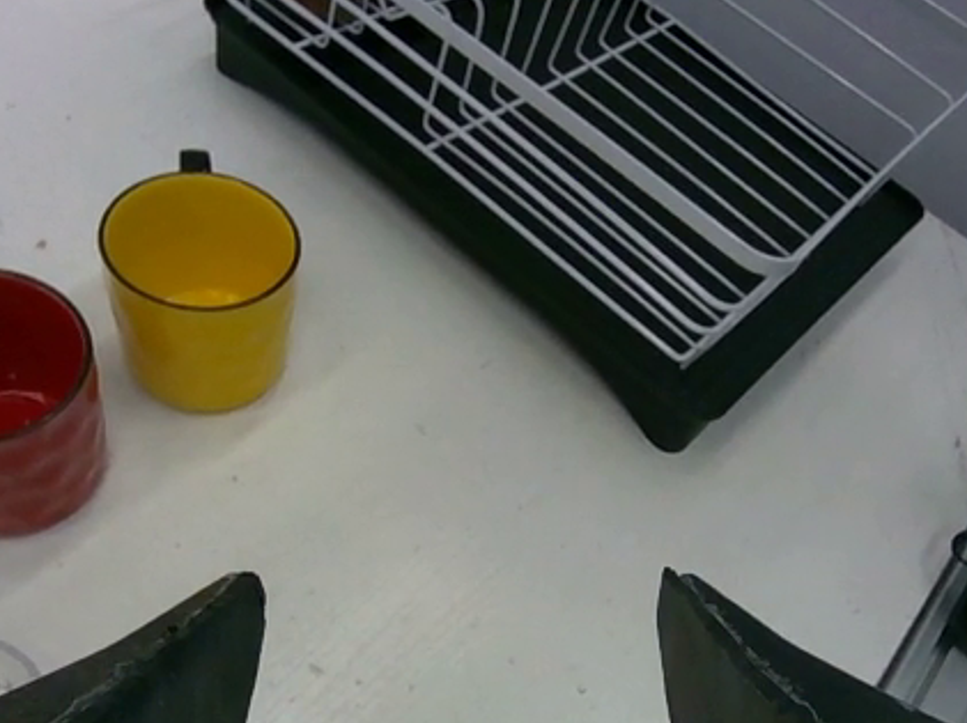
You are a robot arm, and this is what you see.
Query: Should the end effector go left or right so it's aligned with the yellow cup?
Result: Left
Query: The yellow cup: how far in front of the fingers, along the direction the hand points?
Result: 12.2 inches
